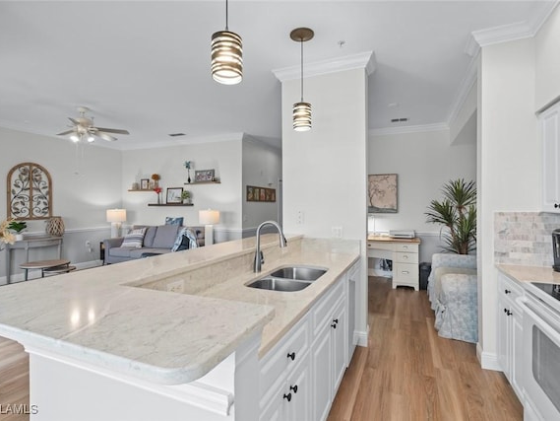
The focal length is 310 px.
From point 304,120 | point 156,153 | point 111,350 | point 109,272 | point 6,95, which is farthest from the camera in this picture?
point 156,153

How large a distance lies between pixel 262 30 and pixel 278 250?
1.80m

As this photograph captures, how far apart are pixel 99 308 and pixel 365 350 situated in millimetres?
2559

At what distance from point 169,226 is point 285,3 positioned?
4.97m

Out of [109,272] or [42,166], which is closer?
[109,272]

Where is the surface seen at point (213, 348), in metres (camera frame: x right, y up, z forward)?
(-0.14, -0.29, 0.65)

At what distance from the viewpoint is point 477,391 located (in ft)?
7.25

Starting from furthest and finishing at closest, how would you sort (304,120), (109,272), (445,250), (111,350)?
(445,250) → (304,120) → (109,272) → (111,350)

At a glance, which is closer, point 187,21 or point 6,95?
point 187,21

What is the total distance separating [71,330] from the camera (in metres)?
0.76

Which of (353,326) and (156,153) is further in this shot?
(156,153)

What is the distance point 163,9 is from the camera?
2.26 m

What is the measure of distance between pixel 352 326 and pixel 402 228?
3177mm

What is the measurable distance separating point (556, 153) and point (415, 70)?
161cm

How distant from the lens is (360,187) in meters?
2.96

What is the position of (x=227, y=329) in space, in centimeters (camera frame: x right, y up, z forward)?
(-13, -29, 75)

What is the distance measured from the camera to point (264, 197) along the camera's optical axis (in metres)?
7.25

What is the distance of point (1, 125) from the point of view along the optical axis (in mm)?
5332

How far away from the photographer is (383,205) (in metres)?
5.50

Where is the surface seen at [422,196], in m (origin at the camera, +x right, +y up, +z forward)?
(2.45, 0.24, 5.28)

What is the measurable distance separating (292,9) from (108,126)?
4662 mm

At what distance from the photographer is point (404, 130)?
5375 millimetres

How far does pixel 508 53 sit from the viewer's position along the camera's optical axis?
2.47 meters
